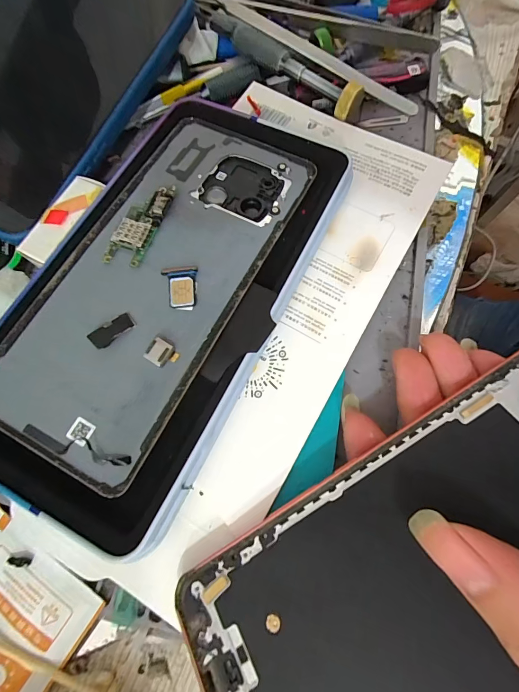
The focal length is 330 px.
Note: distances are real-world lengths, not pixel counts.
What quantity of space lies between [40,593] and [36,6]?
3.710ft

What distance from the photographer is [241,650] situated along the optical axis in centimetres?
9.8

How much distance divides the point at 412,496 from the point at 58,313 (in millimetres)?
148

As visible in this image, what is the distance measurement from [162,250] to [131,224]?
17mm

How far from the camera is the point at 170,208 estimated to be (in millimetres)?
146

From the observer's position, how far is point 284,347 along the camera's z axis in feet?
0.453

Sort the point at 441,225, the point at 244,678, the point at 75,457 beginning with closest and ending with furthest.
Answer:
the point at 244,678
the point at 75,457
the point at 441,225

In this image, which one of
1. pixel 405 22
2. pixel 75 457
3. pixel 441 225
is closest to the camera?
pixel 75 457

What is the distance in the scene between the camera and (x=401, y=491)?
0.351ft

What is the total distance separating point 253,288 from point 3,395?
0.104 metres

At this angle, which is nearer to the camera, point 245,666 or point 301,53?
point 245,666

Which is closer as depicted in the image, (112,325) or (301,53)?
(112,325)

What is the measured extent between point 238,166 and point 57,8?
1.003 meters

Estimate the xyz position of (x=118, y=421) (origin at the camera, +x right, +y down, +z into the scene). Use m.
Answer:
(-0.052, 0.028, 0.119)

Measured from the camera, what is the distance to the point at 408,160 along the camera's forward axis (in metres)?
0.169

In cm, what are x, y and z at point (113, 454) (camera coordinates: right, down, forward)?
(-5.1, 3.8, 11.5)

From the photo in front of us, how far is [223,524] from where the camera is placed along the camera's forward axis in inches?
4.67

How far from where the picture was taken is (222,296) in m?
0.133

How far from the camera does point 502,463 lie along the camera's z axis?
0.353ft

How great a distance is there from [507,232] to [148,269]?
0.676 meters

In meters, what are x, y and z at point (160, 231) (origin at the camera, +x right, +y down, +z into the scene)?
(-0.043, -0.050, 0.143)

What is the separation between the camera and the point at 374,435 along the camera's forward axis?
121mm

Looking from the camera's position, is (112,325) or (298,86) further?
(298,86)
